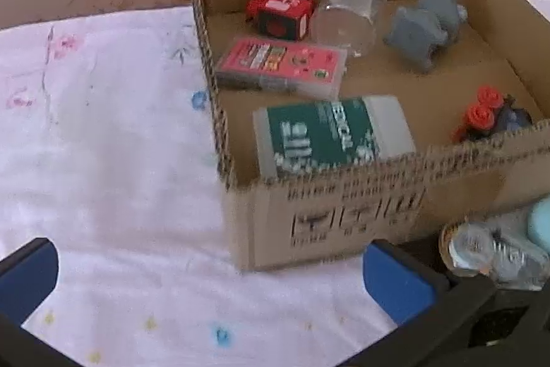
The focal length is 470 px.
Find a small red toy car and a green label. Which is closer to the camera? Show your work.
Small red toy car: pixel (280, 10), depth ≈ 34.7 cm
Green label: pixel (316, 136), depth ≈ 23.5 cm
Depths: 23.5 < 34.7
Closer to the camera: green label
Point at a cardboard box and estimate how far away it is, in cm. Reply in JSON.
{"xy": [319, 216], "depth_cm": 20.9}
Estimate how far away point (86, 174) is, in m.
0.293
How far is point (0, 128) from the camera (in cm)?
33.1
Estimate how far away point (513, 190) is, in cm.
22.6
